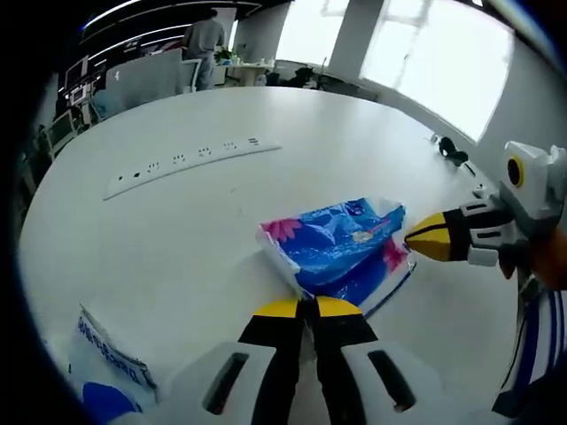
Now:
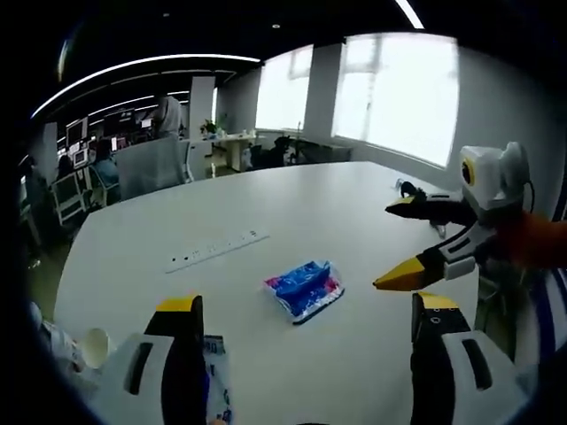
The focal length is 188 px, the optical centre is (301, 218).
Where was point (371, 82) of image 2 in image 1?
[413, 35]
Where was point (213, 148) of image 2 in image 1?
[226, 78]
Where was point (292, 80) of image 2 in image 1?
[324, 17]
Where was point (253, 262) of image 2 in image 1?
[244, 184]
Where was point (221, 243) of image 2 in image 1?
[198, 152]
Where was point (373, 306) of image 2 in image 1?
[441, 299]
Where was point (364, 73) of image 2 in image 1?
[407, 24]
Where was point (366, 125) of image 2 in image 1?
[400, 74]
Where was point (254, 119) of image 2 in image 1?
[275, 50]
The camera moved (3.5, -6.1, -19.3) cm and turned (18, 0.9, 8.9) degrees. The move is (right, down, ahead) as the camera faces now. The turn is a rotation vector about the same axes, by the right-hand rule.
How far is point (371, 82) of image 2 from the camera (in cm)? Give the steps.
In image 1: (413, 35)
Lens distortion: too large to triangulate
Estimated depth ≈ 192.9 cm
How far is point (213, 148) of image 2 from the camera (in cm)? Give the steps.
In image 1: (226, 78)
Lens distortion: too large to triangulate
Estimated depth ≈ 476.0 cm
